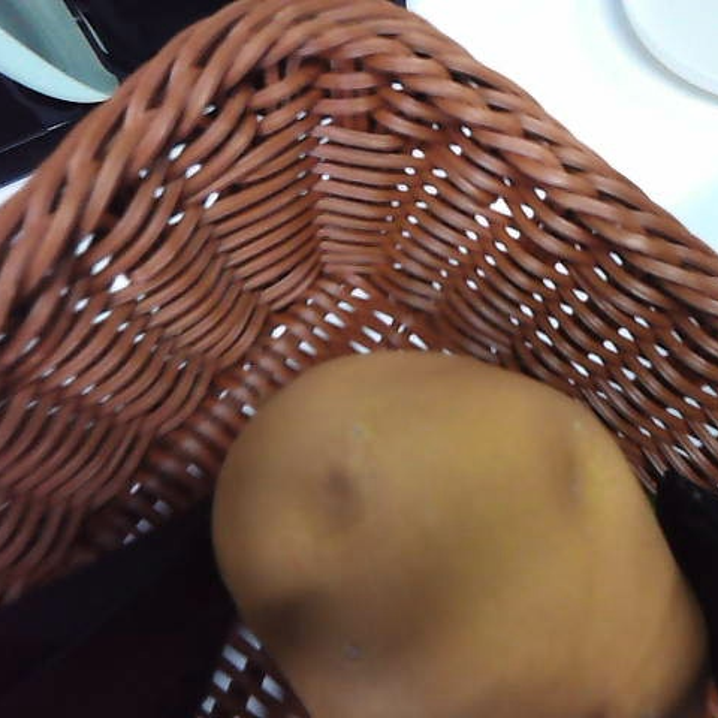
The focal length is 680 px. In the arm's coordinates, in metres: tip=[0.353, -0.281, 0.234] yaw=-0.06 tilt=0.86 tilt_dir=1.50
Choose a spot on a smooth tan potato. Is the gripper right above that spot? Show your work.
Smooth tan potato: at (455, 545)
Going straight down, the gripper lands at: (459, 497)
Offset right in the image: about -0.001 m
Offset up in the image: about -0.021 m
Image right, in the arm's axes = (cos(yaw), sin(yaw)) = (cos(-0.06), sin(-0.06)) = (0.998, -0.060)
Image up, in the arm's axes = (-sin(yaw), cos(yaw)) = (0.060, 0.998)
Move = offset right * image right + offset up * image up = -0.001 * (0.998, -0.060) + (-0.021) * (0.060, 0.998) = (-0.002, -0.021) m
Goal = tip + move = (0.353, -0.281) + (-0.002, -0.021) = (0.351, -0.302) m
Length of the move = sqrt((-0.002)^2 + (-0.021)^2) = 0.021 m
Lined up (within 0.02 m)? 0.021 >= 0.02, so no
